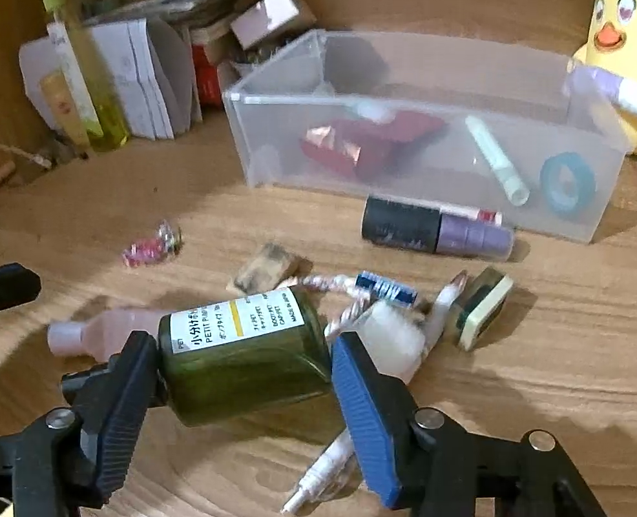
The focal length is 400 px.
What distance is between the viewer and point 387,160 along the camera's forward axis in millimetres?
240

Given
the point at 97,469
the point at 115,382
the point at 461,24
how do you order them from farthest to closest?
the point at 461,24
the point at 115,382
the point at 97,469

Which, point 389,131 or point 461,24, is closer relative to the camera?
point 389,131

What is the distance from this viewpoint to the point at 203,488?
14.3cm

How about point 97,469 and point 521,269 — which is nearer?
point 97,469

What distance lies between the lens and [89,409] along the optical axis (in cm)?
6.9

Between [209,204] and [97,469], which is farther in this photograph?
[209,204]

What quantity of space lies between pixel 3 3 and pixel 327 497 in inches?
23.34

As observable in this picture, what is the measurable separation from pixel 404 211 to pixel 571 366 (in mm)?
125

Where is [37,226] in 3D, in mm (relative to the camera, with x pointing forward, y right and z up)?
(298, -253, 28)

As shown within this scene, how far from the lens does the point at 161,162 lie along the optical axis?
1.137 feet

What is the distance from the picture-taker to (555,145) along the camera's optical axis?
185mm

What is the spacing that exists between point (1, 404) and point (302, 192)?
24.7 cm

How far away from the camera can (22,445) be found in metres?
0.053

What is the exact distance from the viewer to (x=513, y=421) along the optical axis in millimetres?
152

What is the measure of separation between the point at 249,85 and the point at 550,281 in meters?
0.233

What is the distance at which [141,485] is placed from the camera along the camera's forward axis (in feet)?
0.467

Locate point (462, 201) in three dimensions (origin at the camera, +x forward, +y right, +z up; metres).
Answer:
(0.240, 0.093, 0.035)

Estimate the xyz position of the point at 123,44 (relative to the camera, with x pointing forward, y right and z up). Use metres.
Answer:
(0.310, -0.179, 0.208)

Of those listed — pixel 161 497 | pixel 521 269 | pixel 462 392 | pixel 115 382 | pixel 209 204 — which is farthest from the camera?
pixel 209 204

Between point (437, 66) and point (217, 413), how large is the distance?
0.335 meters

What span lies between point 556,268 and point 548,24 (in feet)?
0.996

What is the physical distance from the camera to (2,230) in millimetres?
302
